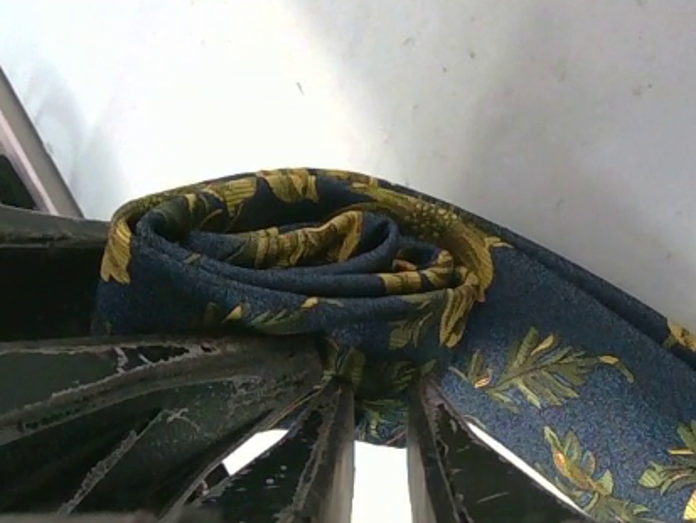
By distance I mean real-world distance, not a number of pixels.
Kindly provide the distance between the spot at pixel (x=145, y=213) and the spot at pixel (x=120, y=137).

16.1cm

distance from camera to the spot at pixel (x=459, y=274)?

14.8cm

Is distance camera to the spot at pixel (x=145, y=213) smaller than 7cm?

no

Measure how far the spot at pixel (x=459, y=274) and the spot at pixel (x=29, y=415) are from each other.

8.6cm

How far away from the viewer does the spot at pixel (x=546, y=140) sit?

15.9cm

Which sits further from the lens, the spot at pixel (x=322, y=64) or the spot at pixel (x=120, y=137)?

the spot at pixel (x=120, y=137)

